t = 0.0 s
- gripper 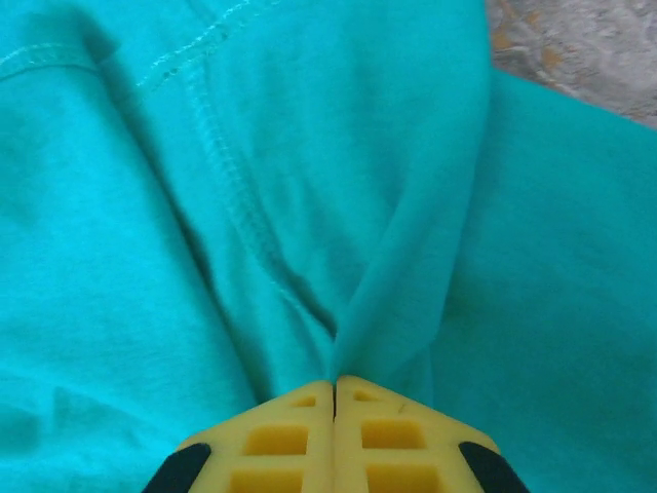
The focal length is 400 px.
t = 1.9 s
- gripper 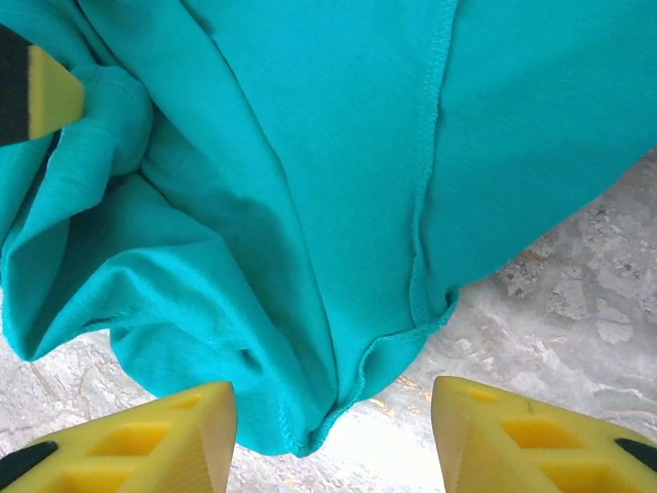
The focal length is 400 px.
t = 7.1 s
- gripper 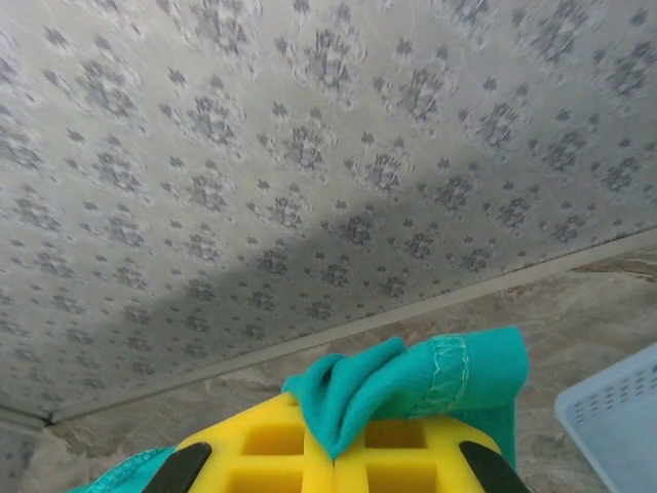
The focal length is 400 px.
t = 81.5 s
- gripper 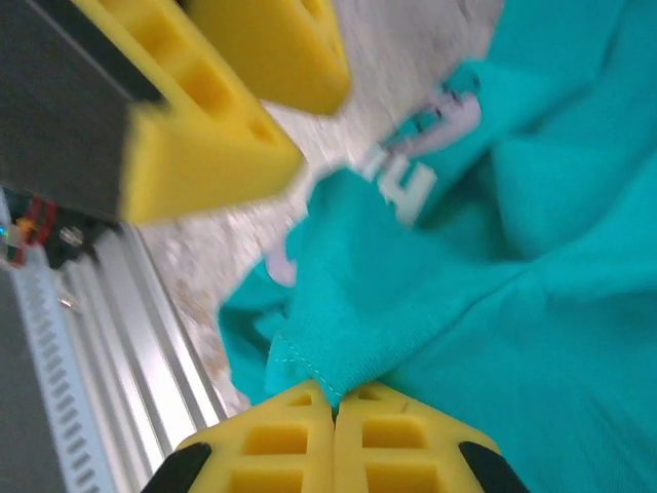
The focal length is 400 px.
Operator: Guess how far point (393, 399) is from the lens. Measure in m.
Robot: 0.079
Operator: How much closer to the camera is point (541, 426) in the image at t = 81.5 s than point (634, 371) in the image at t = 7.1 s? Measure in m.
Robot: 0.210
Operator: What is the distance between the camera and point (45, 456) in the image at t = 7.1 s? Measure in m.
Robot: 0.725
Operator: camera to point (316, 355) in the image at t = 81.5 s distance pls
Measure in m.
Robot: 0.084
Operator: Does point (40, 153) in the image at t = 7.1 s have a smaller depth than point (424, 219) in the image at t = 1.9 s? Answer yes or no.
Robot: No.
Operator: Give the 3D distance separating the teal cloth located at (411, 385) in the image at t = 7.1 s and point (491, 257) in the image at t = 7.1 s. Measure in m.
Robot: 0.499
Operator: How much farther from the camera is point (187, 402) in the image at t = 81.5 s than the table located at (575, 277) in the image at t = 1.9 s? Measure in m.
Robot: 0.092
